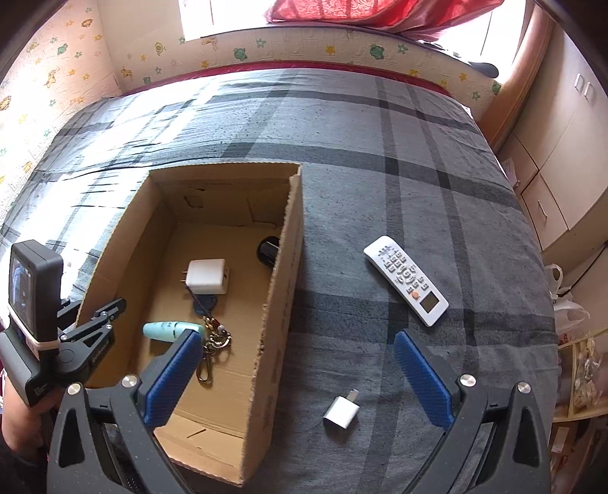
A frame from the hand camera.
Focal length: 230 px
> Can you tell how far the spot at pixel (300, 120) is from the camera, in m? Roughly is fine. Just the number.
0.48
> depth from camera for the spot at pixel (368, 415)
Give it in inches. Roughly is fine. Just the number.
8
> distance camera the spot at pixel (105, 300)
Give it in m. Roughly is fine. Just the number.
0.20
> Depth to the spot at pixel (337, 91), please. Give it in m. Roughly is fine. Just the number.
0.55
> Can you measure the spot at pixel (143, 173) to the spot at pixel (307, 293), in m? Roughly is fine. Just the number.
0.47
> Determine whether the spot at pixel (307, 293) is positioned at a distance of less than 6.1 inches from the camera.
No
